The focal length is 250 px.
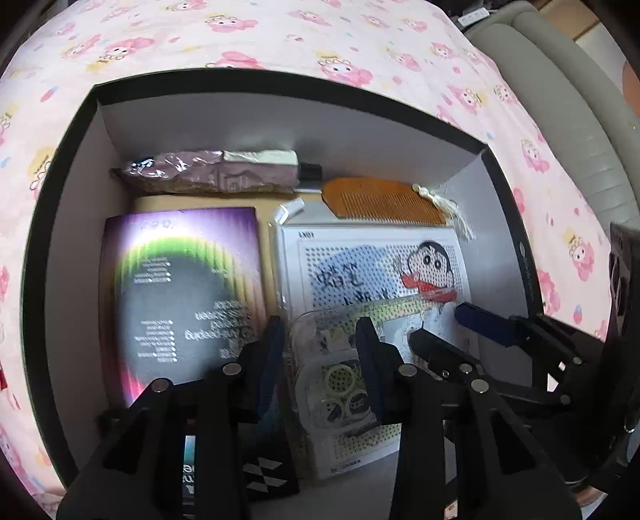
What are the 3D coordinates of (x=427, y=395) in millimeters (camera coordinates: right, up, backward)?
(34, -42, -63)

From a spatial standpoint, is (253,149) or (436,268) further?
(436,268)

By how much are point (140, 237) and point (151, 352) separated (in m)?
0.067

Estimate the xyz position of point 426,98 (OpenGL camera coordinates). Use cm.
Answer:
(17.8, 26.9, -31.3)

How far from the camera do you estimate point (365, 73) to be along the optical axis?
28.1 cm

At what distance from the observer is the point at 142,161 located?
0.122 metres

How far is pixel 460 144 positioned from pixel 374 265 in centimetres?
13.0

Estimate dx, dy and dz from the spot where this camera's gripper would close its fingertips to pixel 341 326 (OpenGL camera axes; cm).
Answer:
(1.5, -0.6, -1.8)

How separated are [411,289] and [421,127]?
0.121 metres

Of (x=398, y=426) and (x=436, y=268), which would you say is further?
(x=436, y=268)

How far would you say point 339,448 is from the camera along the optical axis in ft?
0.406

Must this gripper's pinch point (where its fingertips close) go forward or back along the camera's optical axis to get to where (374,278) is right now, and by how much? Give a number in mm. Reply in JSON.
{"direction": "forward", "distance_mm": 34}

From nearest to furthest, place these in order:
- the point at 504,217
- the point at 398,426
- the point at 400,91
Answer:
the point at 398,426
the point at 504,217
the point at 400,91

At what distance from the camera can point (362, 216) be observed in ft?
0.591

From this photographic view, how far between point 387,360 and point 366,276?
0.083 metres

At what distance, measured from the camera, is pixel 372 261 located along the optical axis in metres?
0.168

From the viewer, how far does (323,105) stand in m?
0.126

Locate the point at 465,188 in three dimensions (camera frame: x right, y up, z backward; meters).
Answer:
(0.144, 0.072, -0.204)

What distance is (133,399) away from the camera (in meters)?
0.091

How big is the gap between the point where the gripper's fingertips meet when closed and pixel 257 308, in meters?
0.034

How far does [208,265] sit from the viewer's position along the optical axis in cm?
12.8

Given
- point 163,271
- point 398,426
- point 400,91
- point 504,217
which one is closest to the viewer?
point 163,271

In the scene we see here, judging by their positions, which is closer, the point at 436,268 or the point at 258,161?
the point at 258,161

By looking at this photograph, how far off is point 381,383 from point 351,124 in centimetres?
14.8

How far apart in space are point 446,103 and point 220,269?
1.495 feet

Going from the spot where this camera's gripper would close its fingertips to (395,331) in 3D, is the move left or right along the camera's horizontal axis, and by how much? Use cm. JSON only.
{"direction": "right", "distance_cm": 5.3}

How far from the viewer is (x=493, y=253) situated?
0.590 ft
